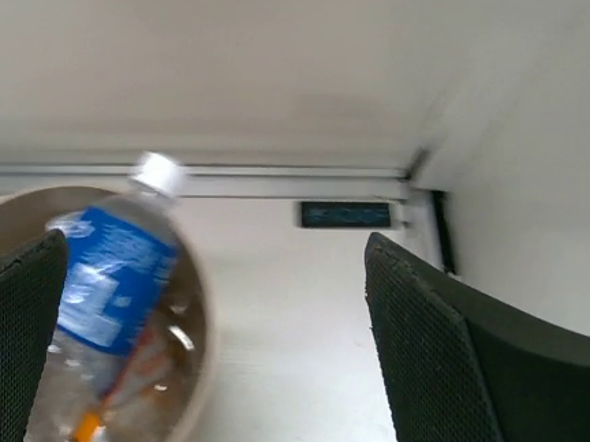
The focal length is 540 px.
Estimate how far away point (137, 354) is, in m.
0.367
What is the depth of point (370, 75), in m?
0.497
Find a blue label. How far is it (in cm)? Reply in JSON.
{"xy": [119, 269], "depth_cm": 31.2}
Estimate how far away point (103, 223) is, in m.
0.317
